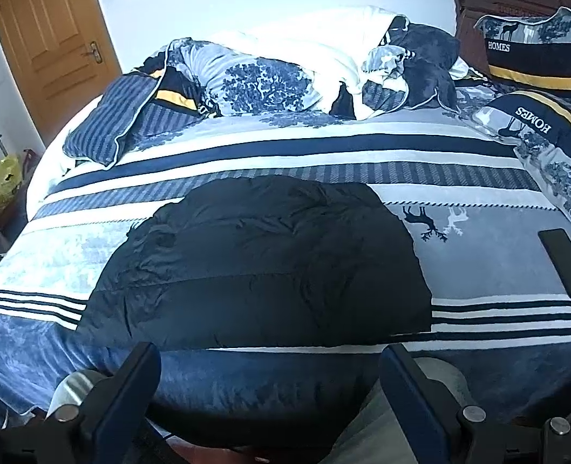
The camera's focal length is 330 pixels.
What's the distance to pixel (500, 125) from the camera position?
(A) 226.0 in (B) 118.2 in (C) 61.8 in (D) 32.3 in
D
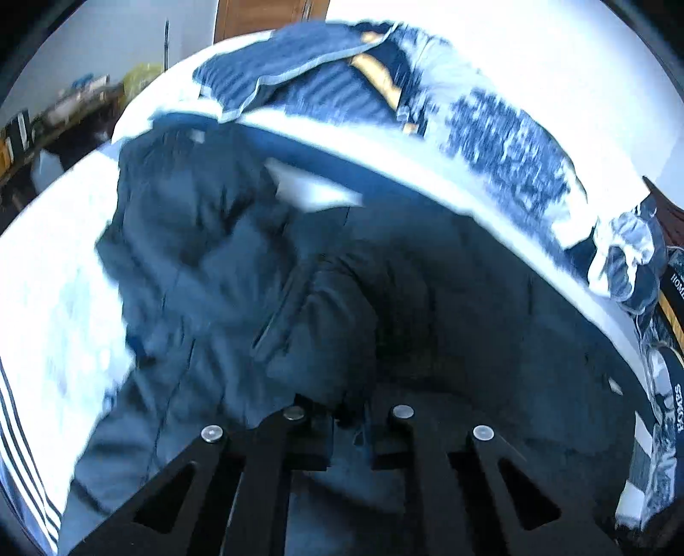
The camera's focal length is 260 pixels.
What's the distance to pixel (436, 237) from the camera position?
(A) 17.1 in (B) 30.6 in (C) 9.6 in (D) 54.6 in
C
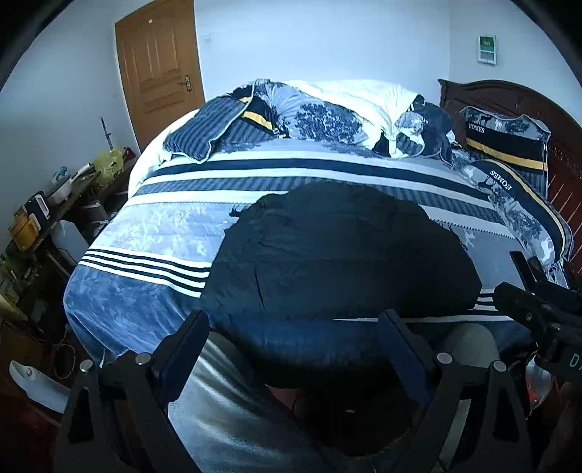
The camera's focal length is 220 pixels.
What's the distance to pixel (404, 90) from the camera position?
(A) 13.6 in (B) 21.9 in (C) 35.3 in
C
